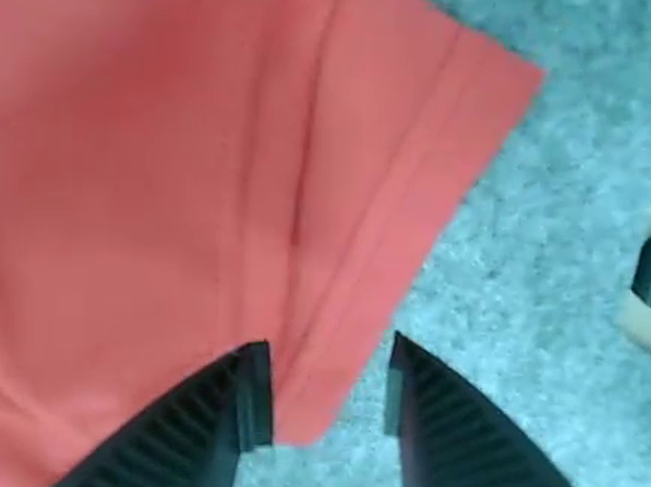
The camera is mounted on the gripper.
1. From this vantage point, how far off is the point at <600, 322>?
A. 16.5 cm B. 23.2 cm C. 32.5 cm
A
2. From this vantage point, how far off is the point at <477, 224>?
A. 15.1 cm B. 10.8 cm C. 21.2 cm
A
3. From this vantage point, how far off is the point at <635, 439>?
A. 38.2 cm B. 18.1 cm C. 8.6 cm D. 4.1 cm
B
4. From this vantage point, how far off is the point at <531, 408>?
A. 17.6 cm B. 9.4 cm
A
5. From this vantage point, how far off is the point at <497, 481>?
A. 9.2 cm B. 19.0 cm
A
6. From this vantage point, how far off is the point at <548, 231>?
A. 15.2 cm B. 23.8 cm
A
